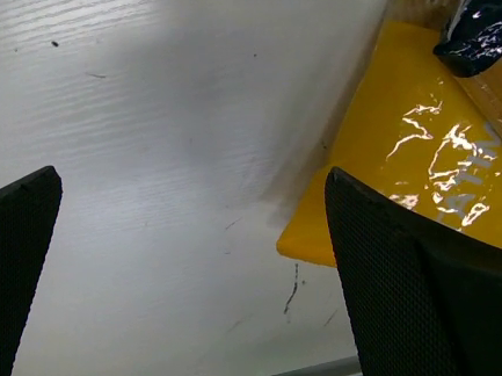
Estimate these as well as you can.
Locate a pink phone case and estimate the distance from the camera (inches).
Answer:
not in frame
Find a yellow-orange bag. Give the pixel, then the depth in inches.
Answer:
(428, 178), 9 in
